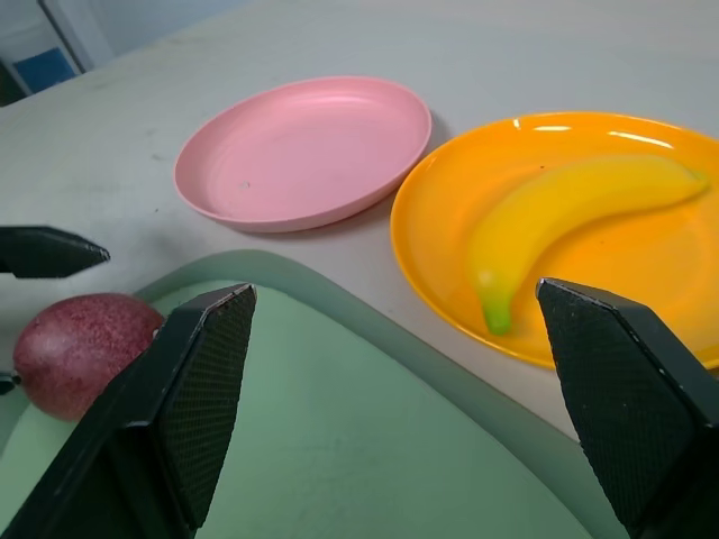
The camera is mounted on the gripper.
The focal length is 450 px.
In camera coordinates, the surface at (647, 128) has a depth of 10.5 inches.
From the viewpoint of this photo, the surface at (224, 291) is 3.6 inches away.
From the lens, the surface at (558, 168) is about 9.9 inches away.
